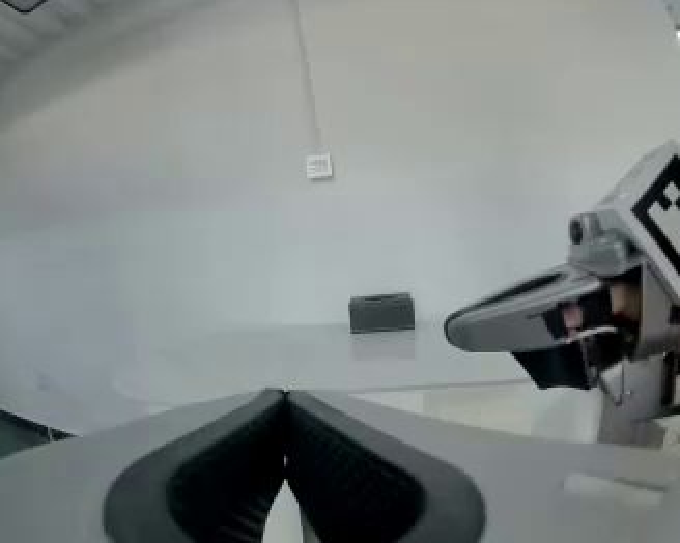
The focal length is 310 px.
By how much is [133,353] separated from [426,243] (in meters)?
1.376

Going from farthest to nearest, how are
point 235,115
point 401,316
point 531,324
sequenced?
point 235,115
point 401,316
point 531,324

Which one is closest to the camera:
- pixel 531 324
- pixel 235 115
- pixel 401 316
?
pixel 531 324

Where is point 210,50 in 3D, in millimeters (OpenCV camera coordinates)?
(-562, -1011, 1138)

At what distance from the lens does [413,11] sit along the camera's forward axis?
1074 mm

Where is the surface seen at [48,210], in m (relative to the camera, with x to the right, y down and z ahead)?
(-1.600, -0.314, 1.259)

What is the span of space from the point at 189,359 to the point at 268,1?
1538mm

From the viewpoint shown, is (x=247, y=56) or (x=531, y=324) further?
(x=247, y=56)

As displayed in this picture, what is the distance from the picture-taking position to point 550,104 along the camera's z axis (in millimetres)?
1074

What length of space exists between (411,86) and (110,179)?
142.7 centimetres

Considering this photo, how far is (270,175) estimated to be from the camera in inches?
45.82

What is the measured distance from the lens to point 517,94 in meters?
1.080

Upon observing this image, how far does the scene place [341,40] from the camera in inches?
43.46

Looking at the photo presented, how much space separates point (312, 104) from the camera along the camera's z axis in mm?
1133

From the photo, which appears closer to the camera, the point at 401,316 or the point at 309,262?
the point at 401,316

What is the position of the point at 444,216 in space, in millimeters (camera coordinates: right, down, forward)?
(387, -196, 1135)

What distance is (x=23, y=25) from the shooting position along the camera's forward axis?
0.954m

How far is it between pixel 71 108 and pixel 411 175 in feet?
6.003

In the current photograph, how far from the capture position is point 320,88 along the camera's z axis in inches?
44.32

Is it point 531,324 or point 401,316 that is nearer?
point 531,324

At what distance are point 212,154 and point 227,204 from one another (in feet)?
0.756

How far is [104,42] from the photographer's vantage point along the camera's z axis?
1165mm

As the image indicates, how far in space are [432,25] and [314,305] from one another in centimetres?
124.8
